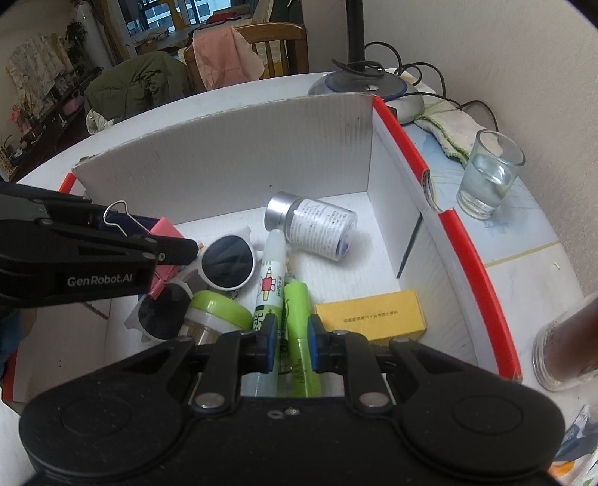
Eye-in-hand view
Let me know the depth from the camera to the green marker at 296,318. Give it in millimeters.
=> Roughly 174 millimeters.
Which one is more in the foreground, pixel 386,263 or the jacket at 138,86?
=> That would be pixel 386,263.
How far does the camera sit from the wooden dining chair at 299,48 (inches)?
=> The depth is 31.9 inches.
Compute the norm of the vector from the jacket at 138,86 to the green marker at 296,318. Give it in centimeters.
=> 128.9 centimeters
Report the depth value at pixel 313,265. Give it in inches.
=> Approximately 9.3 inches.
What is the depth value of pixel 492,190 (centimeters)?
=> Approximately 20.9 centimeters.
